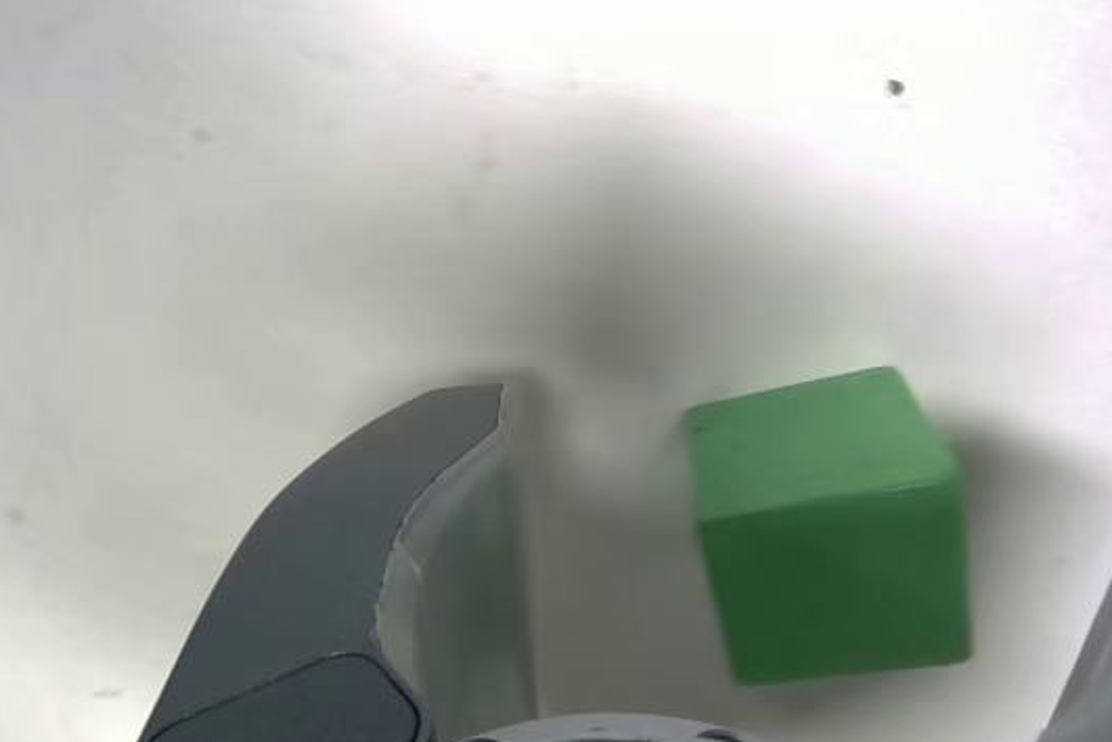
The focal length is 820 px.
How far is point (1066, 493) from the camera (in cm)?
16.2
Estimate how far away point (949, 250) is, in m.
0.141
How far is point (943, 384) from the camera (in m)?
0.154
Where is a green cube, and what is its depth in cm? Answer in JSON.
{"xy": [828, 522], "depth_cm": 12.7}
